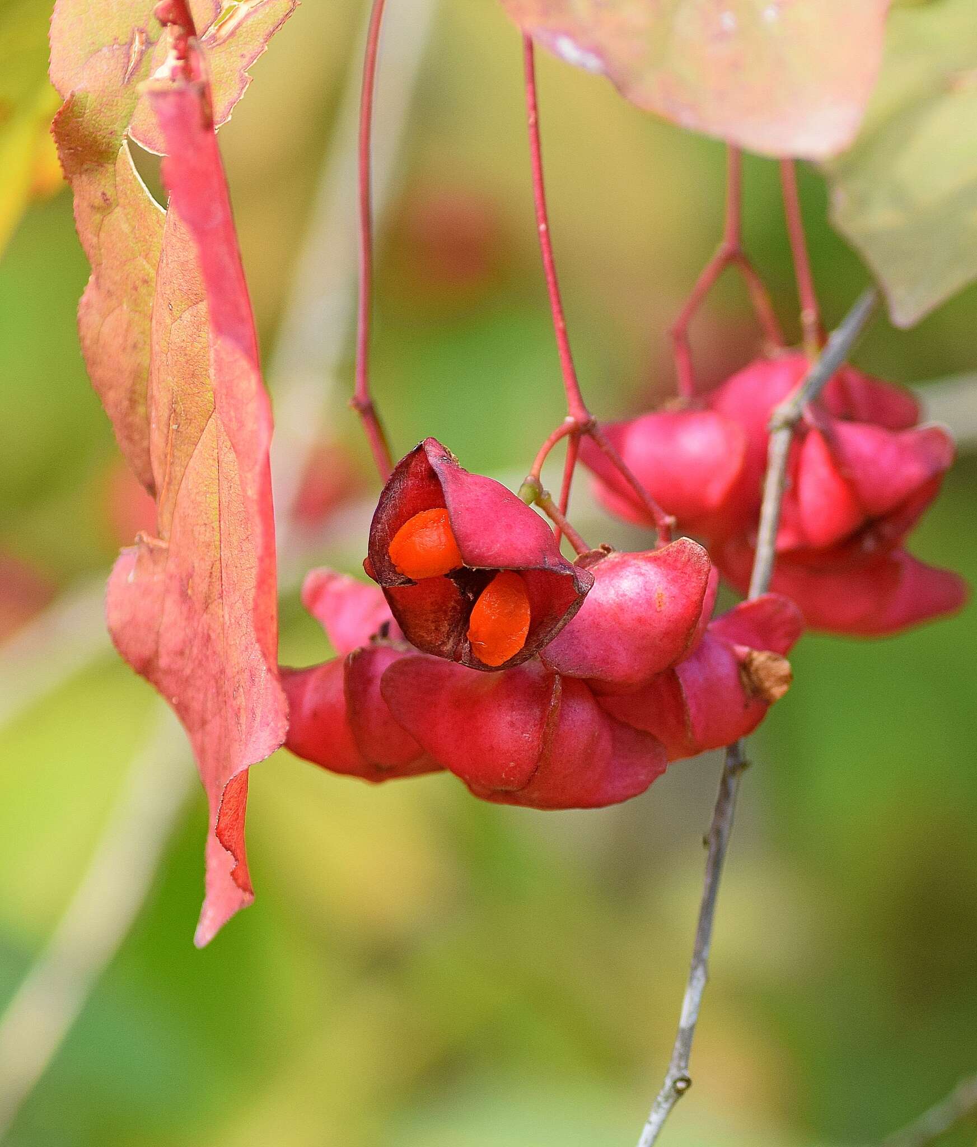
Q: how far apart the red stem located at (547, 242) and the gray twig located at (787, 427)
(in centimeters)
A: approx. 2.5 centimeters
